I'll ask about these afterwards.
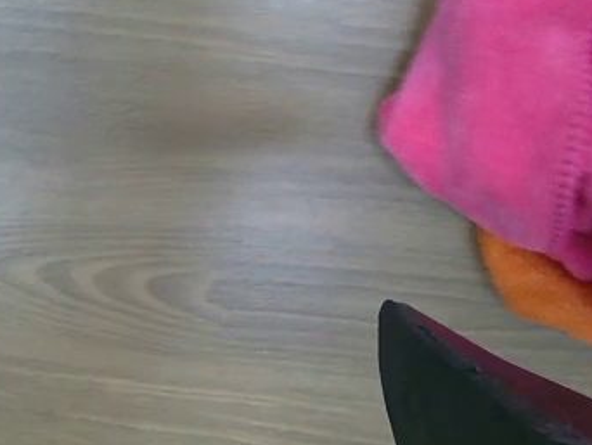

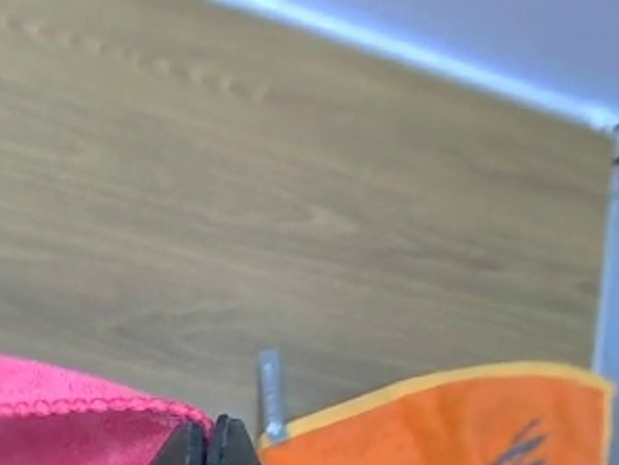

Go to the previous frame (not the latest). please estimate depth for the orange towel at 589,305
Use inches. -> 9.8 inches
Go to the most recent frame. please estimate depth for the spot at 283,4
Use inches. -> 23.4 inches
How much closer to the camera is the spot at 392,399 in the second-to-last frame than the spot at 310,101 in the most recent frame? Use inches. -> 17.0 inches
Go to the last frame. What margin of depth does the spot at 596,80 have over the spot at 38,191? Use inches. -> 4.6 inches
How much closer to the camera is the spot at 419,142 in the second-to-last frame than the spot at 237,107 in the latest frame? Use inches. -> 12.6 inches
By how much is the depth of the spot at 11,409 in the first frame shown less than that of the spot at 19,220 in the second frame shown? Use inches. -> 8.7 inches
